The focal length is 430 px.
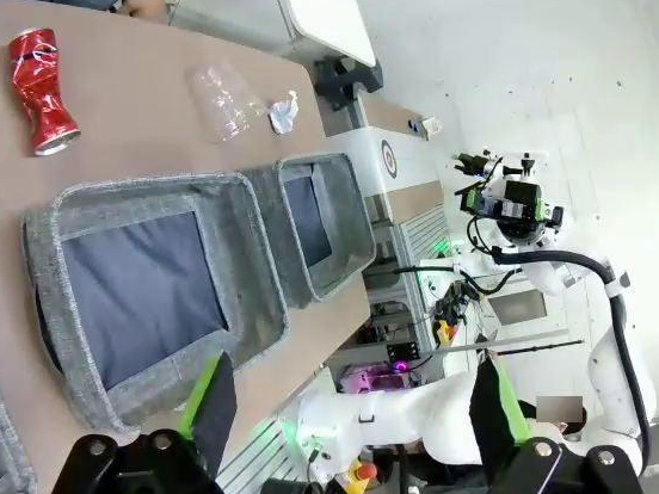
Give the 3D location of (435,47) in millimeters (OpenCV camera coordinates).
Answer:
(799, -1528, 3007)

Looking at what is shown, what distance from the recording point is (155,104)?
52.2 centimetres

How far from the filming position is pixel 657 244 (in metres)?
2.56

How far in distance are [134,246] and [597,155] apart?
3.15 meters

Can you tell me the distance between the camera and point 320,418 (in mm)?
865

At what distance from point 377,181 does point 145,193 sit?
4.646ft

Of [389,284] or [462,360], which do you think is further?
[462,360]

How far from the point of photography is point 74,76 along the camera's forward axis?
410 mm

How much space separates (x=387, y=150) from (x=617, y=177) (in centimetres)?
193.5

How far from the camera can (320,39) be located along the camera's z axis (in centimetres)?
110.2

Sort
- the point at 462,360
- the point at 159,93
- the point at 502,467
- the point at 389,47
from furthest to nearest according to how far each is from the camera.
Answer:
the point at 389,47 → the point at 462,360 → the point at 159,93 → the point at 502,467

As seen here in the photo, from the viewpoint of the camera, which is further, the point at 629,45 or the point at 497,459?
the point at 629,45

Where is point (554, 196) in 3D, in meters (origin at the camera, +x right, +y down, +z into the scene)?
(1.642, -0.381, 2.871)

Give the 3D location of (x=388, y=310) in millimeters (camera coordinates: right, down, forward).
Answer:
(267, 288, 1935)

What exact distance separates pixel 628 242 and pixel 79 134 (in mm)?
3356

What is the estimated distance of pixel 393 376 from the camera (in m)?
2.21

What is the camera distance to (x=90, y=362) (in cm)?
30.2

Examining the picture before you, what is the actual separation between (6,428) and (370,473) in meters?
0.88

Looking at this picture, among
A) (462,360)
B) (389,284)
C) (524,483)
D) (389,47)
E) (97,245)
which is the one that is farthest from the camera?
(389,47)

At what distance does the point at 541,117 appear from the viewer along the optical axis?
2796mm

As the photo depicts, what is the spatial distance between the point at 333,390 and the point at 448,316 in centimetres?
114.2

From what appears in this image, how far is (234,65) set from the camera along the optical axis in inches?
27.58
